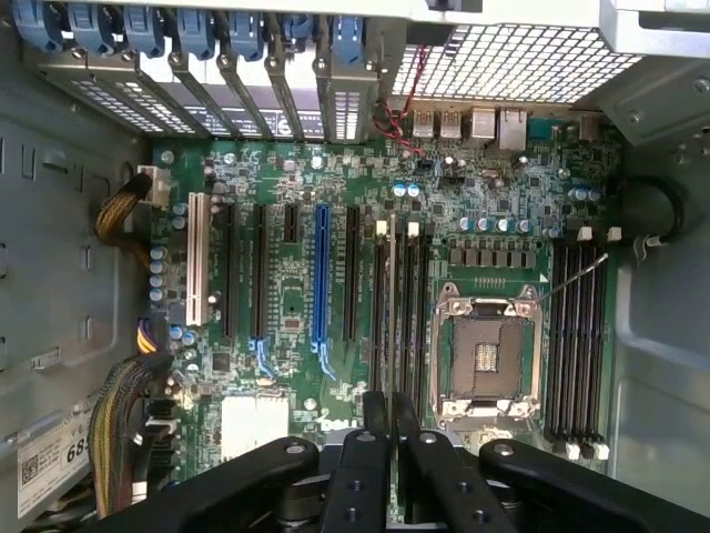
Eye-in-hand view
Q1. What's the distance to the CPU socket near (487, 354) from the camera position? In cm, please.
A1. It's roughly 30.1 cm from the lens.

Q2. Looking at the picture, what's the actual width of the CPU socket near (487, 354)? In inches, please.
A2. I'd put it at 3.0 in.

